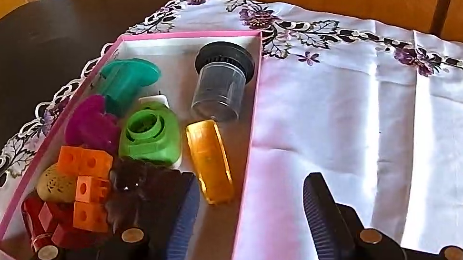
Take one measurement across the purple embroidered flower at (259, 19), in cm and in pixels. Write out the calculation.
Physical span ≈ 5.0 cm
Opposite edges: (240, 17), (273, 21)
Apparent span = sqrt((273 - 240)^2 + (21 - 17)^2) = 33 px
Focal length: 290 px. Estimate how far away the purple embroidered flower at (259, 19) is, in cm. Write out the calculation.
Distance = focal length * physical span / apparent span = 290 * 5.0 / 33 = 43.9 cm
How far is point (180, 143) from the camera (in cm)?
22.0
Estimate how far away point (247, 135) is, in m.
0.227
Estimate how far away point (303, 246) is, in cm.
18.0
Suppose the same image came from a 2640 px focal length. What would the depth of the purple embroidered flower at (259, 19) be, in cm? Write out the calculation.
Distance = focal length * physical span / apparent span = 2640 * 5.0 / 33 = 400.0 cm
